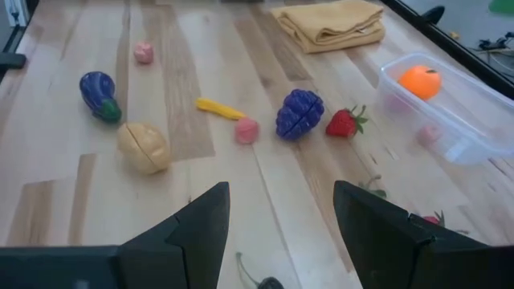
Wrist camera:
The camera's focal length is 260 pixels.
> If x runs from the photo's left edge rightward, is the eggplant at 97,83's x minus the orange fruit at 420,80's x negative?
Yes.
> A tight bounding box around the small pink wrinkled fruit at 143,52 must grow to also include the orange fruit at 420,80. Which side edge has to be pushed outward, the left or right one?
Right.
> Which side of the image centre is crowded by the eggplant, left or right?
Left.
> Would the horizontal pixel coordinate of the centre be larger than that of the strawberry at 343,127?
No.
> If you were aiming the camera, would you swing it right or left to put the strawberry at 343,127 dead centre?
Right.
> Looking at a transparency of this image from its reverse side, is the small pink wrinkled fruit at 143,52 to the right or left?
Right.
